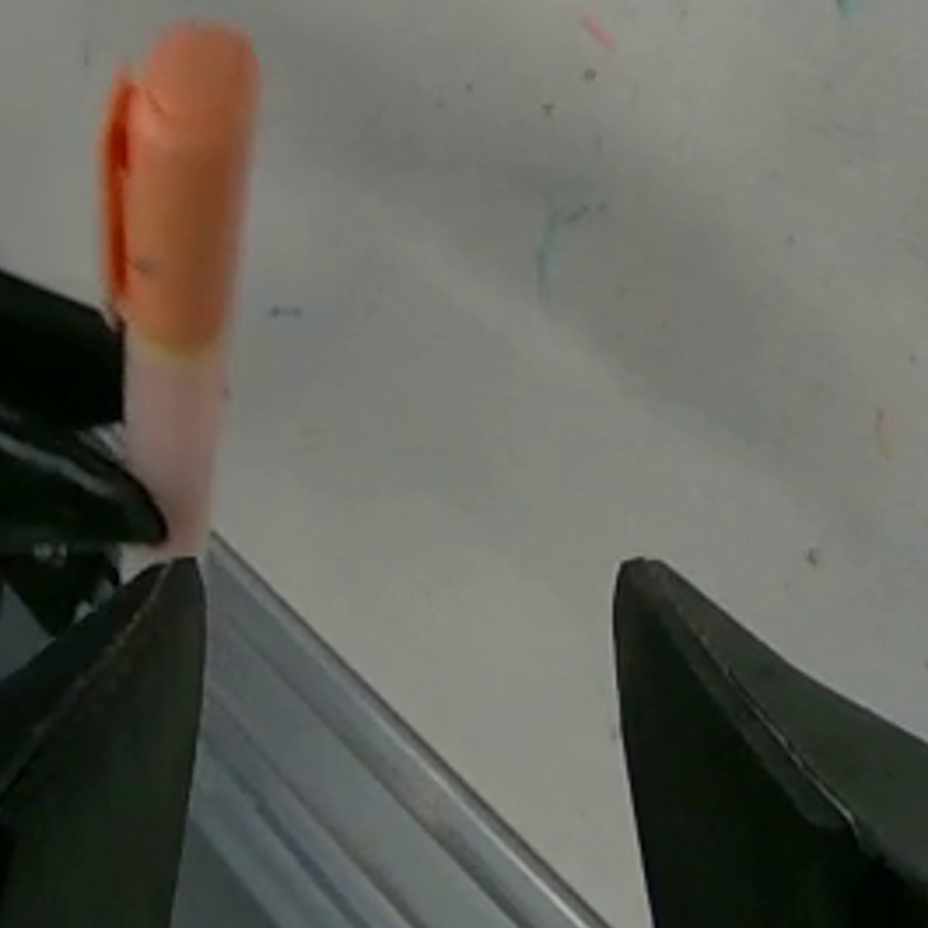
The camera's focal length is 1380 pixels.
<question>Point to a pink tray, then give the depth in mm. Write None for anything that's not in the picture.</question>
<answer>None</answer>
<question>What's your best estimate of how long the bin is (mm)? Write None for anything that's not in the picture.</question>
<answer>None</answer>
<question>Give a pixel on the orange cap, and its distance along the optical axis in mm. Write None for anything that's not in the picture.</question>
<answer>183,180, 162mm</answer>
